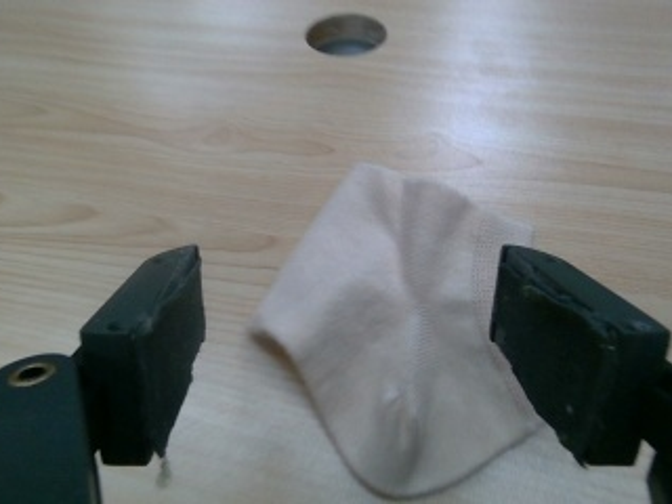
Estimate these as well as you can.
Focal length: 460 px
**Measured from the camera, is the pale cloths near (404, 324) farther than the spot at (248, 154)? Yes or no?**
No.

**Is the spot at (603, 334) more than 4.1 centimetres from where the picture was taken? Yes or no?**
Yes.

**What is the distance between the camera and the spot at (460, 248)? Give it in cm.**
It's 18.2 centimetres away.

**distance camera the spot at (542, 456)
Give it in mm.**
The spot at (542, 456) sits about 137 millimetres away.

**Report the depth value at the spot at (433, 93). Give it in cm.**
24.2 centimetres or so.

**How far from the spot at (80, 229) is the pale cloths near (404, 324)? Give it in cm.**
Somewhere around 14.2 centimetres.

